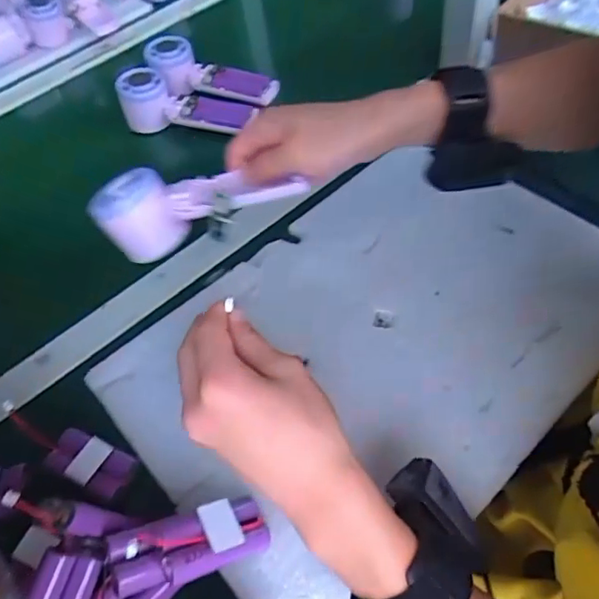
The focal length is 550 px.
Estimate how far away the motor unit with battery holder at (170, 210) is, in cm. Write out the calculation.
Edges: (126, 257), (300, 177)
Physical size ≈ 14.5 cm
Apparent size = √((300 - 126)² + (257 - 177)²) = 192 px
Depth = focal length × physical size / apparent size = 550 × 14.5 / 192 = 41.5 cm
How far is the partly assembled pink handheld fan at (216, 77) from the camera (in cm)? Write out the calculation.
Edges: (143, 47), (267, 105)
Physical size ≈ 16.9 cm
Apparent size = √((267 - 143)² + (105 - 47)²) = 137 px
Depth = focal length × physical size / apparent size = 550 × 16.9 / 137 = 67.8 cm
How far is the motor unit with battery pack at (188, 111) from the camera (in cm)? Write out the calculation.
Edges: (115, 80), (243, 127)
Physical size ≈ 16.3 cm
Apparent size = √((243 - 115)² + (127 - 80)²) = 136 px
Depth = focal length × physical size / apparent size = 550 × 16.3 / 136 = 65.9 cm
